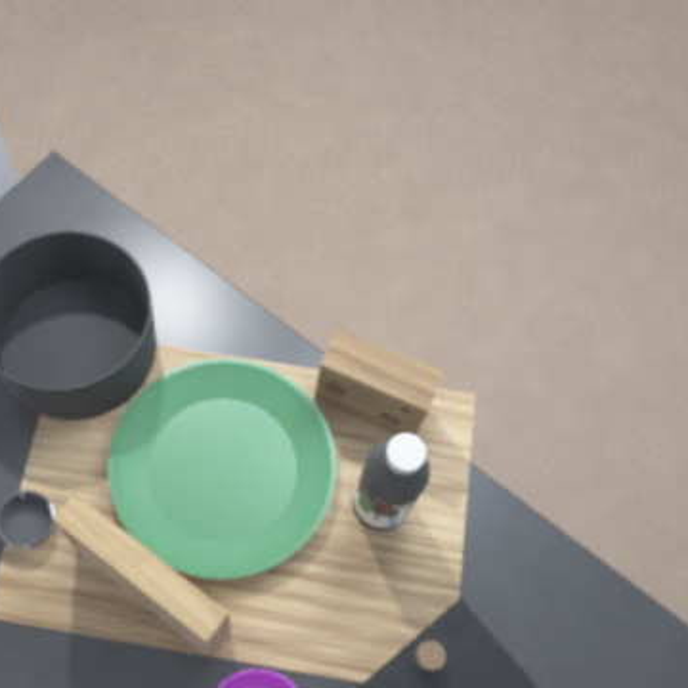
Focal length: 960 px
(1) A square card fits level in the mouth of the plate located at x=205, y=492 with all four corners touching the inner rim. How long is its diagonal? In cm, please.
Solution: 21
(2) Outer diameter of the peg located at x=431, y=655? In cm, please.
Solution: 2
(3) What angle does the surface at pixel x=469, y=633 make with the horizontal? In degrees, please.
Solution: 0
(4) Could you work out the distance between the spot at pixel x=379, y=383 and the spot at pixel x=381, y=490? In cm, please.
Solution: 11
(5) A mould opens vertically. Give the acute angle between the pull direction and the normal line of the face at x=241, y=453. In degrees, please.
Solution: 0
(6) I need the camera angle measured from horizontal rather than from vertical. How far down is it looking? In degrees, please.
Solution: 65
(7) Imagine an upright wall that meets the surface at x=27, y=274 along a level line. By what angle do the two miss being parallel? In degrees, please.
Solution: 2
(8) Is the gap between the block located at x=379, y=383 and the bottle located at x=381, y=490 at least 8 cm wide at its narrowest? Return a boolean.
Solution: False
